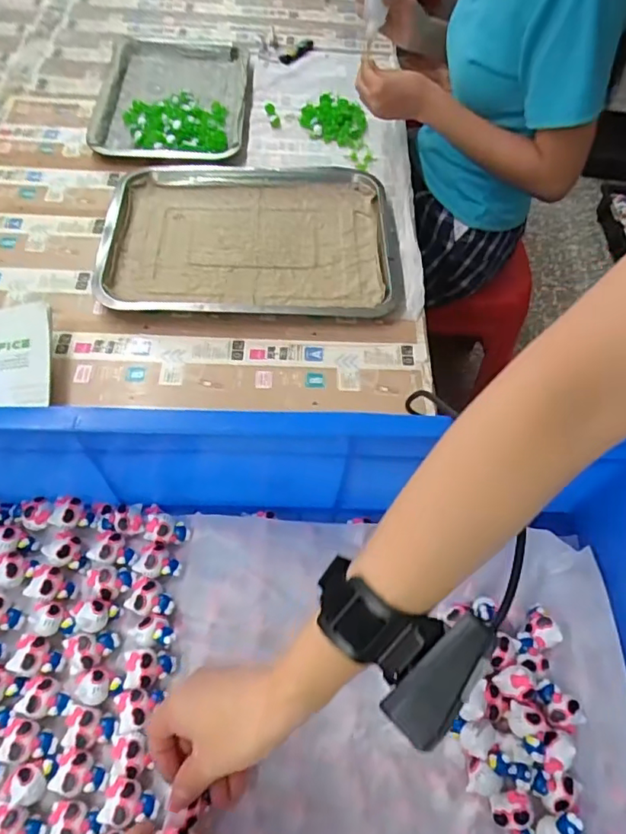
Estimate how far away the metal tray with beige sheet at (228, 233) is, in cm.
69.9
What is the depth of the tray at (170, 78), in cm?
85.7
